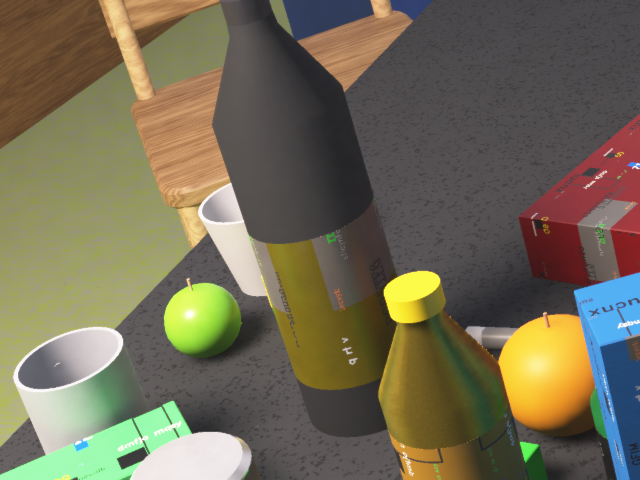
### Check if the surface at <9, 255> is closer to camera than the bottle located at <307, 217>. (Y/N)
N

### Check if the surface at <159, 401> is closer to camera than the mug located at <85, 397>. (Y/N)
N

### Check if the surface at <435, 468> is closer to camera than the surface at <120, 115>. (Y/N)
Y

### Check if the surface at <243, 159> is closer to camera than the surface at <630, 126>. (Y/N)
Y

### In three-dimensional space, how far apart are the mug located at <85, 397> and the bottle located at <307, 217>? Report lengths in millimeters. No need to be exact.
That's roughly 187 mm.

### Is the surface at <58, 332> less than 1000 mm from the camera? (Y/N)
N

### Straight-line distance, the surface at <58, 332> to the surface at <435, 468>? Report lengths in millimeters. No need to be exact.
Around 1969 mm.

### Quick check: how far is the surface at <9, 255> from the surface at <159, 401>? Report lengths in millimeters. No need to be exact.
About 1978 mm apart.

